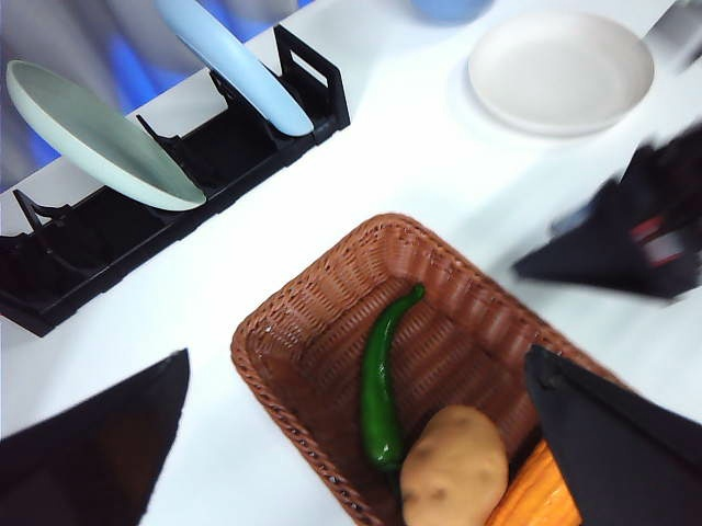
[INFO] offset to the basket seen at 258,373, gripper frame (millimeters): left: 78, down: 143 and forward: 218
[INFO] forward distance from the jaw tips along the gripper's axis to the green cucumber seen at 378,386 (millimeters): 220
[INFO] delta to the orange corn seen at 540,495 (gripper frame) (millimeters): right: 114, down: 176 and forward: 129
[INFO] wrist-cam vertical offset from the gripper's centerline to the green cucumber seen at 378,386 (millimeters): down: 157
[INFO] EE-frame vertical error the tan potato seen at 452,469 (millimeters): down: 166
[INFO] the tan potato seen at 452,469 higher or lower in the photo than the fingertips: lower
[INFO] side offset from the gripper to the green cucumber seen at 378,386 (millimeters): right: 16
